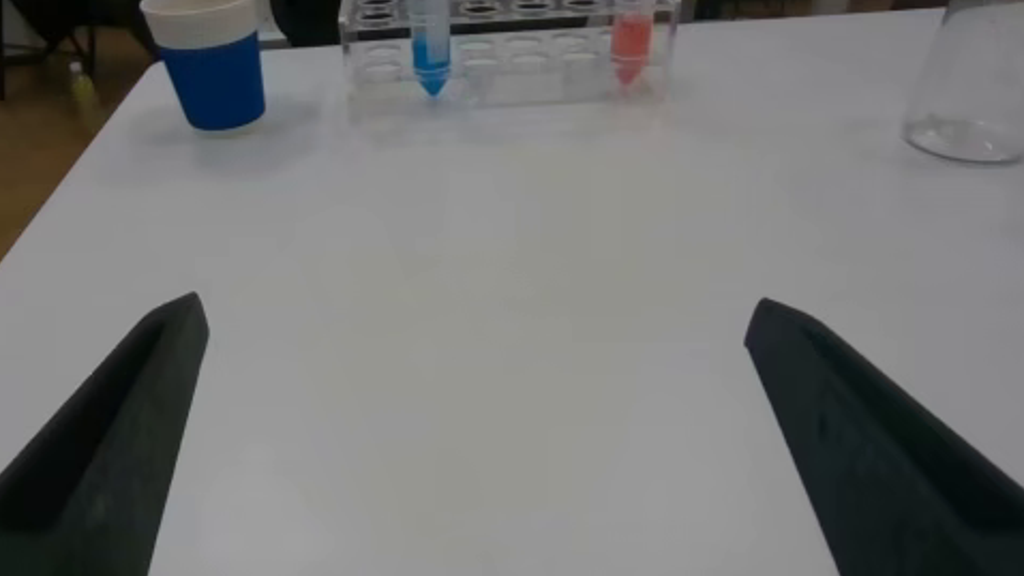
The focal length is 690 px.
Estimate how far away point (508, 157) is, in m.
0.462
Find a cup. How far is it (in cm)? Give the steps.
Position in the image: (200, 13)
Opposite edges: (162, 61), (258, 52)
Apparent size = sqrt((258 - 162)^2 + (61 - 52)^2) = 96 px
Actual size ≈ 6.5 cm
Depth = focal length * actual size / apparent size = 690 * 6.5 / 96 = 46.7 cm
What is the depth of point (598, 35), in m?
0.554
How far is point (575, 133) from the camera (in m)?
0.481
